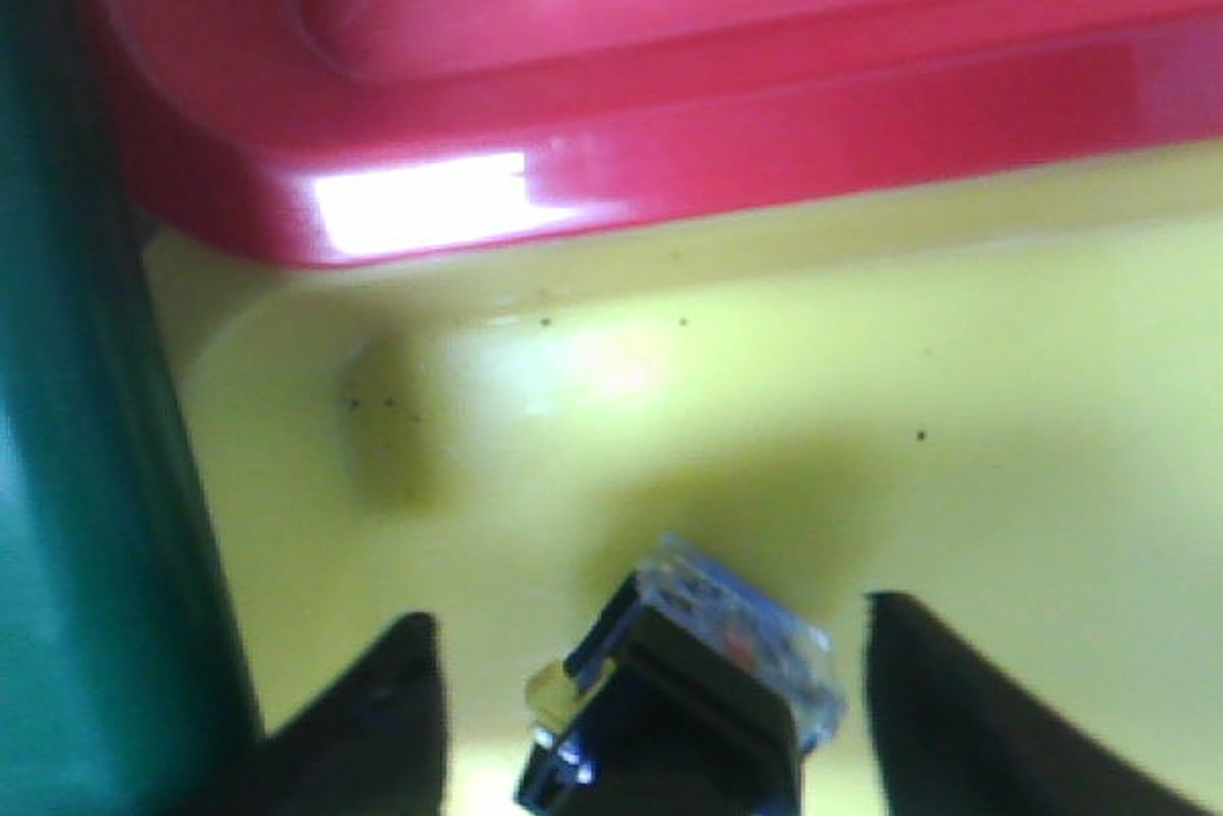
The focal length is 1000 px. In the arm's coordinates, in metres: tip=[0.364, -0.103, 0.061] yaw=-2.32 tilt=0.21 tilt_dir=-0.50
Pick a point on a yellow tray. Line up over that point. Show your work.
Yellow tray: pixel (1007, 400)
Spot straight below the gripper: (677, 625)
Gap right in the image ≈ 0.050 m
Gap up in the image ≈ 0.026 m
Image right, in the arm's axes = (cos(yaw), sin(yaw)) = (cos(-2.32), sin(-2.32)) = (-0.681, -0.732)
Image up, in the arm's axes = (-sin(yaw), cos(yaw)) = (0.732, -0.681)
Move = gap right × image right + gap up × image up = 0.050 × (-0.681, -0.732) + 0.026 × (0.732, -0.681) = (-0.015, -0.054) m
New position = tip + move = (0.364, -0.103) + (-0.015, -0.054) = (0.349, -0.157) m
Distance to move = √((-0.015)² + (-0.054)²) = 0.056 m
Already lined up (within 0.02 m)? 0.056 ≥ 0.02, so no
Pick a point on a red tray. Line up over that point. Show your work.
Red tray: pixel (341, 105)
Spot straight below the gripper: (677, 625)
Gap right in the image ≈ -0.045 m
Gap up in the image ≈ 0.070 m
Image right, in the arm's axes = (cos(yaw), sin(yaw)) = (cos(-2.32), sin(-2.32)) = (-0.681, -0.732)
Image up, in the arm's axes = (-sin(yaw), cos(yaw)) = (0.732, -0.681)
Move = gap right × image right + gap up × image up = -0.045 × (-0.681, -0.732) + 0.070 × (0.732, -0.681) = (0.082, -0.015) m
New position = tip + move = (0.364, -0.103) + (0.082, -0.015) = (0.446, -0.118) m
Distance to move = √(0.082² + (-0.015)²) = 0.083 m
Already lined up (within 0.02 m)? 0.083 ≥ 0.02, so no
